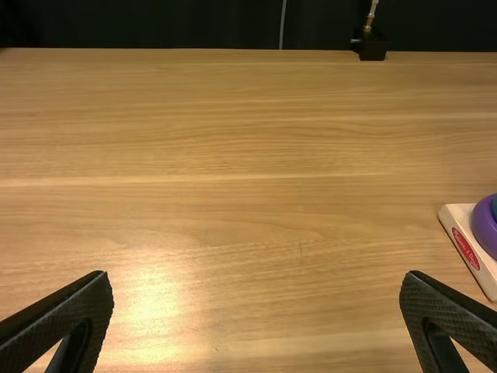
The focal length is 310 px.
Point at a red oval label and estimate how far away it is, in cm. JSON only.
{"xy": [464, 246], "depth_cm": 24.4}
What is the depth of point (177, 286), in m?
0.22
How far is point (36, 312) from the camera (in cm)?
6.2
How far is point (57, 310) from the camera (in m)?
0.06
